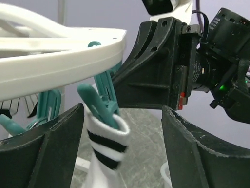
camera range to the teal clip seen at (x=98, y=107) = 14 centimeters
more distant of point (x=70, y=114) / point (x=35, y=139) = Point (x=70, y=114)
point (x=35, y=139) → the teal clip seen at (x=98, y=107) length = 6 centimeters
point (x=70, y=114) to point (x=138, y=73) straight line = 9 centimeters
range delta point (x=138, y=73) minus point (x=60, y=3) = -21 centimeters
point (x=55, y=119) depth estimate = 11 centimeters
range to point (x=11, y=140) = 8 centimeters
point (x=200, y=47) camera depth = 27 centimeters
